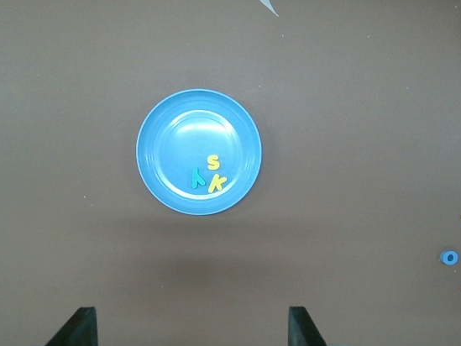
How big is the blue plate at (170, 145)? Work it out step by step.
Real size ≈ 19.9 cm
Edge pixels: (199, 89), (199, 215)
Apparent size = 215 - 89 = 126 px
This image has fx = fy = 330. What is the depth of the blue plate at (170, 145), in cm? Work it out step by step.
Distance = focal length · real size / apparent size = 330 · 19.9 / 126 = 52.1 cm
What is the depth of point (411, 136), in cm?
52.5
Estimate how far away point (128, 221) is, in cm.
55.2
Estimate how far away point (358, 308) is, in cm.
56.3
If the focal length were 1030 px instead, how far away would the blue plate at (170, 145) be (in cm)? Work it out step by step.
Distance = focal length · real size / apparent size = 1030 · 19.9 / 126 = 162.7 cm
